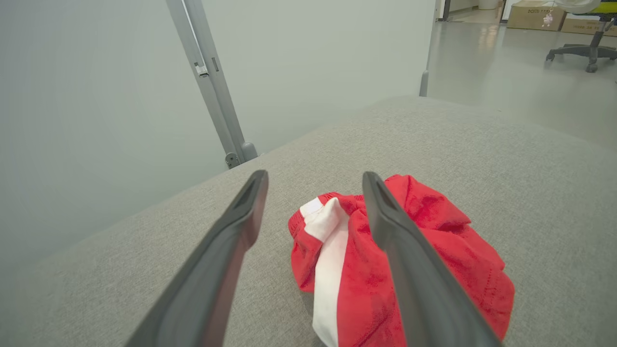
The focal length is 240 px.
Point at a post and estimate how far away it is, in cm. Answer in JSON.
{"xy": [212, 97], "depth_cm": 63.2}
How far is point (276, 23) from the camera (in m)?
0.66
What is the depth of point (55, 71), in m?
0.43
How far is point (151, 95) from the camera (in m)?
0.54
